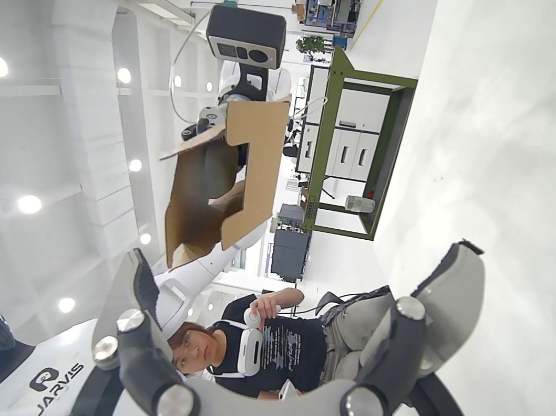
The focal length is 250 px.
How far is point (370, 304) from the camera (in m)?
0.881
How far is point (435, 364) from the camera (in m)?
0.077
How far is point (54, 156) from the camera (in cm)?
351.2
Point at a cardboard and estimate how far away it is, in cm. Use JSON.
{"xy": [198, 221], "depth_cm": 20.1}
